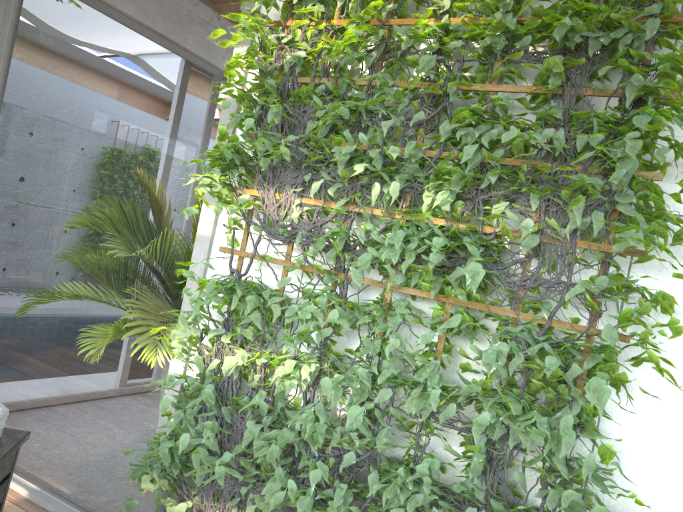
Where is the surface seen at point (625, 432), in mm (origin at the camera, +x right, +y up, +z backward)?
(790, -491, -1647)

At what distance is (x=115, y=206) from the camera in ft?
8.87

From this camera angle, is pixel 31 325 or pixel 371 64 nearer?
pixel 371 64

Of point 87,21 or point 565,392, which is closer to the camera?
point 565,392

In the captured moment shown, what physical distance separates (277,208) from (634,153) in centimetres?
114

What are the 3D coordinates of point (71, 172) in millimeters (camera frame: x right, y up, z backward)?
(-1312, 406, -2870)

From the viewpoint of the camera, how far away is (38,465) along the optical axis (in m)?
2.78

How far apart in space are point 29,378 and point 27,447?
323 millimetres

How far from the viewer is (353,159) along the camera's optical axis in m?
1.91

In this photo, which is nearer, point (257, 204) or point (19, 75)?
point (257, 204)

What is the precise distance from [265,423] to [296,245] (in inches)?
24.4

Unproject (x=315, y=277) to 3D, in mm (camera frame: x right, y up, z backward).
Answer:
(-94, -79, -2155)

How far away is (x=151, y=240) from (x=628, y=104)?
1.92 metres

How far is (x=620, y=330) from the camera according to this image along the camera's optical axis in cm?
168

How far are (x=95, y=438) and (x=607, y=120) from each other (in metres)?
2.39

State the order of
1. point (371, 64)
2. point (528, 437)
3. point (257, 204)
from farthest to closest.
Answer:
point (257, 204)
point (371, 64)
point (528, 437)

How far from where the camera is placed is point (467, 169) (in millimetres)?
1736

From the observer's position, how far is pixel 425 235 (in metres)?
1.75

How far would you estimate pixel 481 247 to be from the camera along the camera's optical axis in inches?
67.9

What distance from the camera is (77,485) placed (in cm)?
265

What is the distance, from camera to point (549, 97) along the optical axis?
170 cm

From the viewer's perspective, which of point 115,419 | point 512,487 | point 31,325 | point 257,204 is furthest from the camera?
point 31,325

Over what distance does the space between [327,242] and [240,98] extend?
25.1 inches
